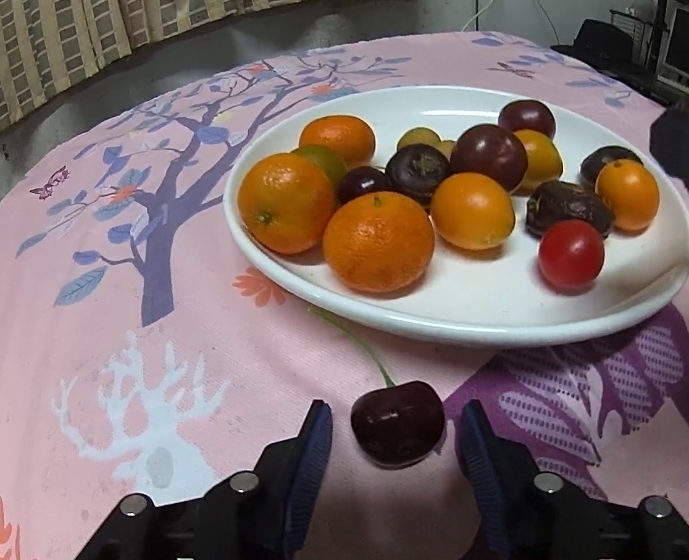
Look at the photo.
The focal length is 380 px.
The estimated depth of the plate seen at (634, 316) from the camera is 9.8 centimeters.
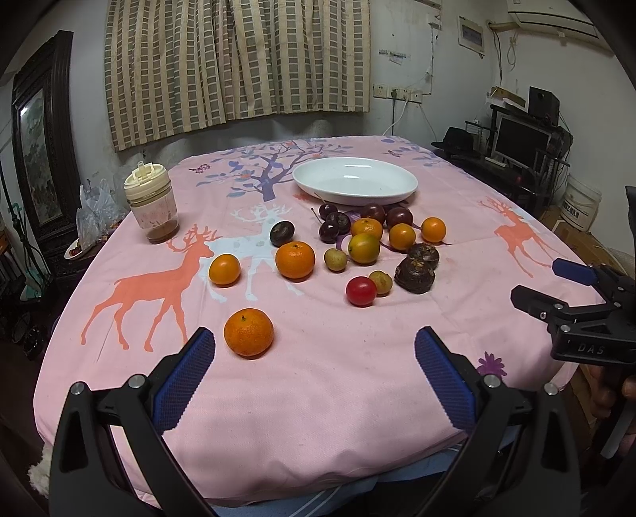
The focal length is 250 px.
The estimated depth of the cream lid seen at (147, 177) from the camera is 30.6 centimeters.
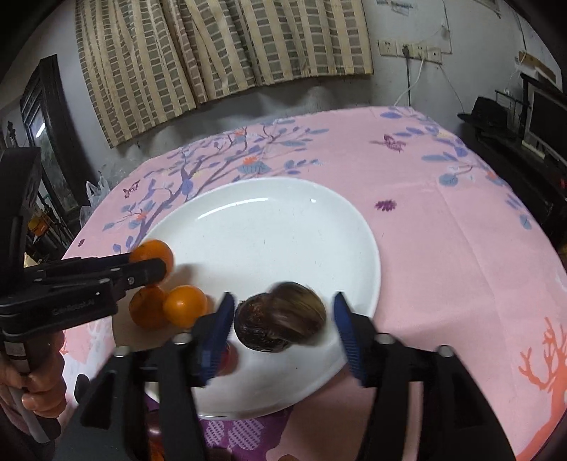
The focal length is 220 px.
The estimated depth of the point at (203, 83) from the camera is 69.5 centimeters.
